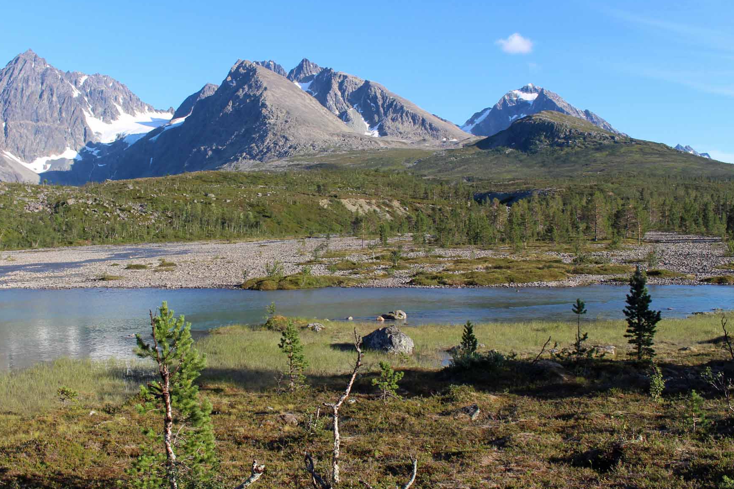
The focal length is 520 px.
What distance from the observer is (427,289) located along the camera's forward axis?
70144mm

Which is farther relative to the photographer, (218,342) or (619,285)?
(619,285)

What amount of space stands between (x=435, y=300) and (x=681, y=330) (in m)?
25.9

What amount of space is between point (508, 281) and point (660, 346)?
39.1m

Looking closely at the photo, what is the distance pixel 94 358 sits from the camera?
33842mm

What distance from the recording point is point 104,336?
4131 cm

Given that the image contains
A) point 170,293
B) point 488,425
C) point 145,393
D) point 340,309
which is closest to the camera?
point 145,393

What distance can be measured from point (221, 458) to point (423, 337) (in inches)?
1022

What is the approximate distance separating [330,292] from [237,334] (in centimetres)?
2717

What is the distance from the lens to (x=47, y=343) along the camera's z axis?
38426mm

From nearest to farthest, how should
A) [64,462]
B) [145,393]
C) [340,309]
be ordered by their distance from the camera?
[145,393] → [64,462] → [340,309]

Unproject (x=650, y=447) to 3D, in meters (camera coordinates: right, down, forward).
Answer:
(8.33, 6.03, 16.13)

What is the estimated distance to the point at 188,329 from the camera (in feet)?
39.5

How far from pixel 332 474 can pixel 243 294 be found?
5353 cm

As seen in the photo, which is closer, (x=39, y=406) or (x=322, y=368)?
(x=39, y=406)

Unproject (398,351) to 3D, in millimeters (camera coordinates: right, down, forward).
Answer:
(1958, 7008, 34205)

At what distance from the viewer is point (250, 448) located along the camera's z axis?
56.8 ft

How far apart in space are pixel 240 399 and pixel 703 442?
700 inches

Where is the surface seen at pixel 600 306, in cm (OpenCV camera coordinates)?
(2361, 640, 5513)

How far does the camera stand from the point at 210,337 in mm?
40233

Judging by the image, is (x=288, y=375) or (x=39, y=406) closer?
(x=39, y=406)

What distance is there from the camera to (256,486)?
14089mm

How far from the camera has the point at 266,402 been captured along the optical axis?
78.0 ft
